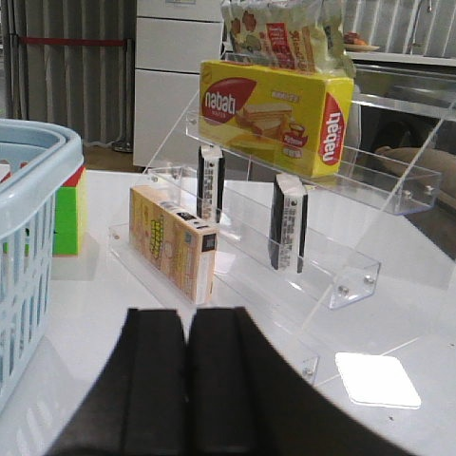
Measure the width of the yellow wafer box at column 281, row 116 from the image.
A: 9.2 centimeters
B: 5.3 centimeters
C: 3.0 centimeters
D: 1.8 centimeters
A

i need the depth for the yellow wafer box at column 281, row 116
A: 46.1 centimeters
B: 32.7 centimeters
A

